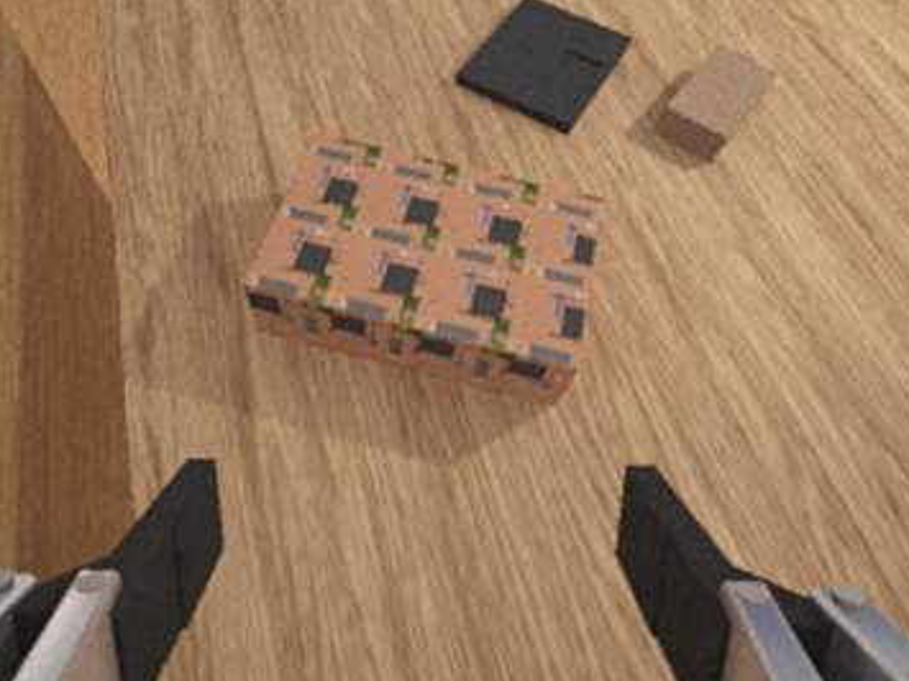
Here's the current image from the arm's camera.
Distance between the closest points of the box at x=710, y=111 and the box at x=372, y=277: 0.16 m
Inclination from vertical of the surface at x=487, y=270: 90°
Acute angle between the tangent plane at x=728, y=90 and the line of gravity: 90°
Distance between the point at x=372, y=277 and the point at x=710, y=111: 0.36 m
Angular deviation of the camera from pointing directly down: 28°
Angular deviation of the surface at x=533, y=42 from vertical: 90°
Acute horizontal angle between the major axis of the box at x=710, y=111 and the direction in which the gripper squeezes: 52°
